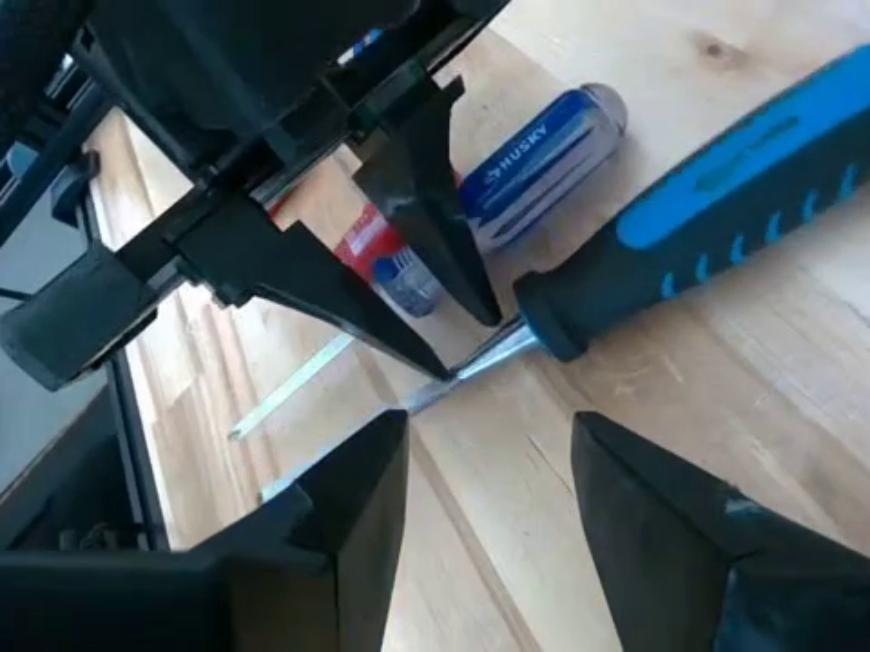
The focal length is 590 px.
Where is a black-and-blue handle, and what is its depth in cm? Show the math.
Position in the image: (787, 163)
Opposite edges: (699, 149), (762, 247)
Size in the image = √((762 - 699)² + (247 - 149)²) = 117 px
Real size ≈ 3.2 cm
Distance from the camera = focal length × real size / size in the image = 590 × 3.2 / 117 = 16.1 cm
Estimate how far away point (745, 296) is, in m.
0.176
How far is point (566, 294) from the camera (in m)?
0.178
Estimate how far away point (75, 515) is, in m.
0.321
